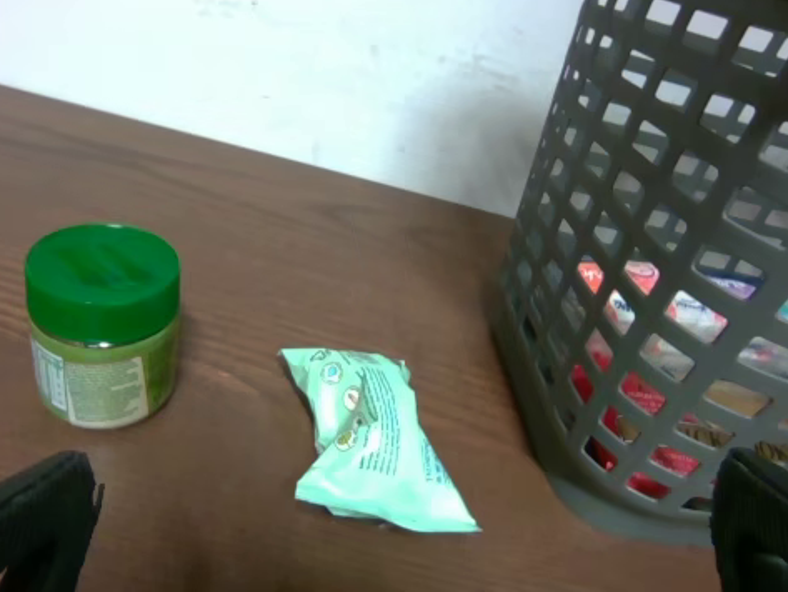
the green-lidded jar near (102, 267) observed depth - 24.3 centimeters
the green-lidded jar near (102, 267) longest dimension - 9.9 centimeters
